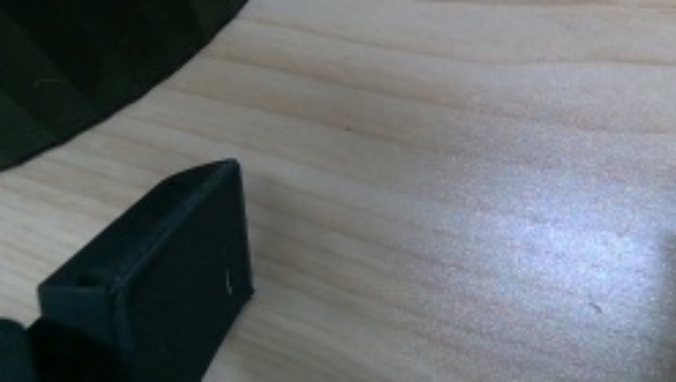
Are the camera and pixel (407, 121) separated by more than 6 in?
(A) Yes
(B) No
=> B
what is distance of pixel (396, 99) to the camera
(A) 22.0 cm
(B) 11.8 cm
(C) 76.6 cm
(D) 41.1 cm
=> B
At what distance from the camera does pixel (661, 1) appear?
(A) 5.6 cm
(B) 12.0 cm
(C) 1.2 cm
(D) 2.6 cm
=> B
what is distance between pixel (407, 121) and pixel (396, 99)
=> 0.6 cm.
